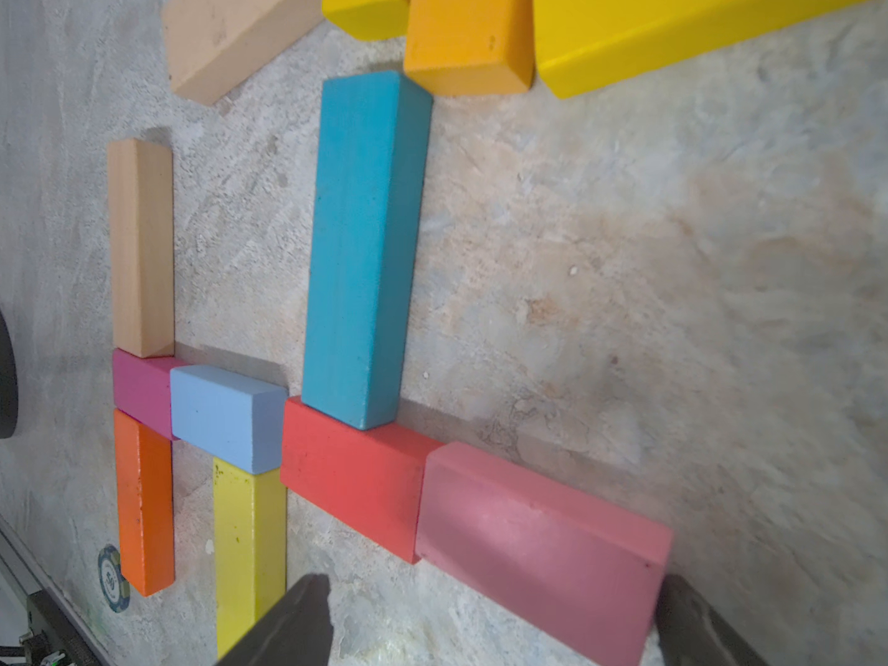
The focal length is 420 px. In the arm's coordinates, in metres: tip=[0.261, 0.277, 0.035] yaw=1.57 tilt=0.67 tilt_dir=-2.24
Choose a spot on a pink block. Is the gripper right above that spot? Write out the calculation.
Pink block: at (538, 558)
Where the gripper would land: (507, 575)
Error right in the image ≈ 0.008 m
Error up in the image ≈ 0.006 m
Image right, in the arm's axes = (cos(yaw), sin(yaw)) = (cos(1.57), sin(1.57)) = (0.001, 1.000)
Image up, in the arm's axes = (-sin(yaw), cos(yaw)) = (-1.000, 0.001)
Move = error right * image right + error up * image up = 0.008 * (0.001, 1.000) + 0.006 * (-1.000, 0.001) = (-0.006, 0.008) m
New position = tip + move = (0.261, 0.277) + (-0.006, 0.008) = (0.255, 0.285) m
Length of the move = sqrt((-0.006)^2 + 0.008^2) = 0.010 m
Lined up (within 0.02 m)? 0.010 < 0.02, so yes
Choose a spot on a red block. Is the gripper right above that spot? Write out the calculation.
Red block: at (355, 475)
Where the gripper would land: (507, 575)
Error right in the image ≈ -0.051 m
Error up in the image ≈ 0.014 m
Image right, in the arm's axes = (cos(yaw), sin(yaw)) = (cos(1.57), sin(1.57)) = (0.001, 1.000)
Image up, in the arm's axes = (-sin(yaw), cos(yaw)) = (-1.000, 0.001)
Move = error right * image right + error up * image up = -0.051 * (0.001, 1.000) + 0.014 * (-1.000, 0.001) = (-0.014, -0.051) m
New position = tip + move = (0.261, 0.277) + (-0.014, -0.051) = (0.247, 0.226) m
Length of the move = sqrt((-0.014)^2 + (-0.051)^2) = 0.053 m
Lined up (within 0.02 m)? 0.053 >= 0.02, so no
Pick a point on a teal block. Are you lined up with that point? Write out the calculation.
Teal block: at (365, 247)
Where the gripper would land: (507, 575)
Error right in the image ≈ -0.044 m
Error up in the image ≈ 0.075 m
Image right, in the arm's axes = (cos(yaw), sin(yaw)) = (cos(1.57), sin(1.57)) = (0.001, 1.000)
Image up, in the arm's axes = (-sin(yaw), cos(yaw)) = (-1.000, 0.001)
Move = error right * image right + error up * image up = -0.044 * (0.001, 1.000) + 0.075 * (-1.000, 0.001) = (-0.075, -0.044) m
New position = tip + move = (0.261, 0.277) + (-0.075, -0.044) = (0.186, 0.233) m
Length of the move = sqrt((-0.075)^2 + (-0.044)^2) = 0.087 m
Lined up (within 0.02 m)? 0.087 >= 0.02, so no
